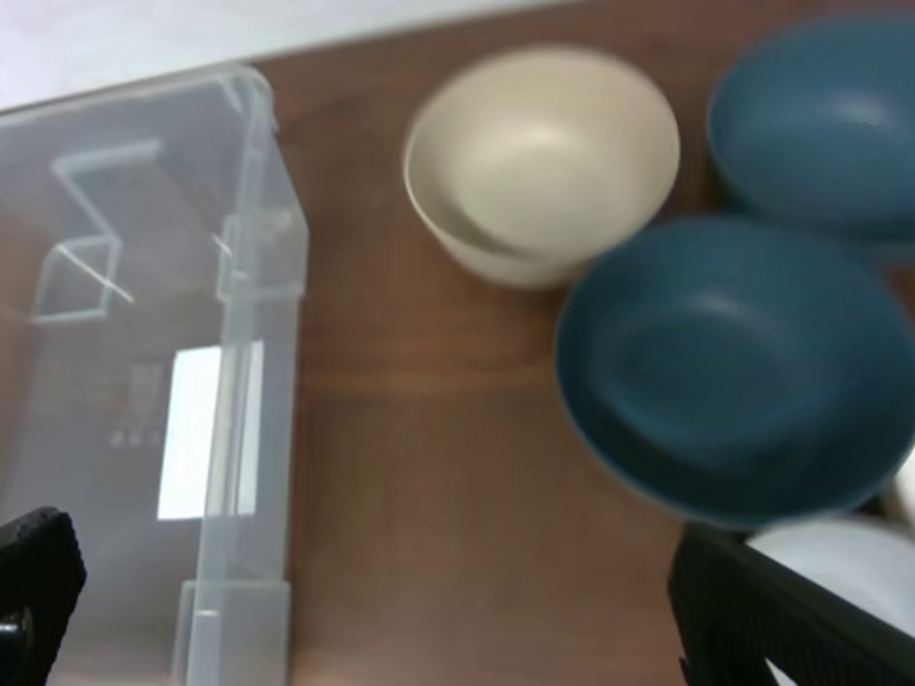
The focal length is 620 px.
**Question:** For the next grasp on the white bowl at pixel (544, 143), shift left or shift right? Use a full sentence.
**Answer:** The lateral correction needed for the white bowl at pixel (544, 143) is to the right.

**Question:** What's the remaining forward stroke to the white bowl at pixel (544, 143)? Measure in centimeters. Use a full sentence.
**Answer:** Depth-wise, along the approach, the white bowl at pixel (544, 143) lies in front of the fingers by 41.0 cm.

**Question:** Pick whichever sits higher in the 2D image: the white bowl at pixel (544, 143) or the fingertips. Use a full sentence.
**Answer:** In the 2D image, the white bowl at pixel (544, 143) appears higher than the fingertips.

